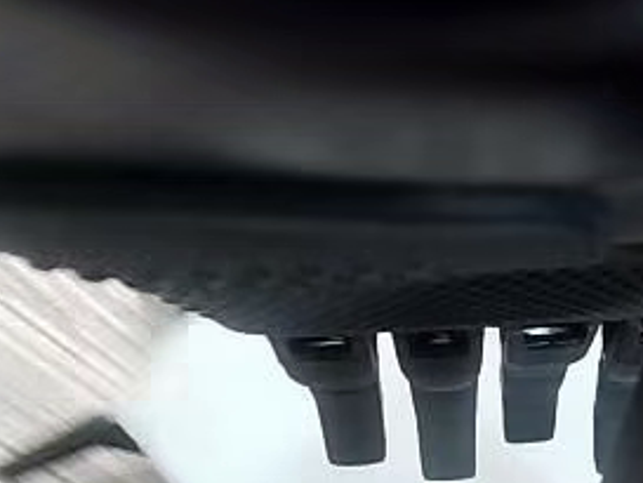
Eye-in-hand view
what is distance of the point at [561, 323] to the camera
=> 9.0 centimetres.
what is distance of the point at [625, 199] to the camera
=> 6.1 centimetres.
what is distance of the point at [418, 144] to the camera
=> 5.9 centimetres.
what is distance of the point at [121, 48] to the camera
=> 6.0 centimetres.
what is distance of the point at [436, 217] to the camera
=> 6.6 centimetres.
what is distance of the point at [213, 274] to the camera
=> 7.9 centimetres.
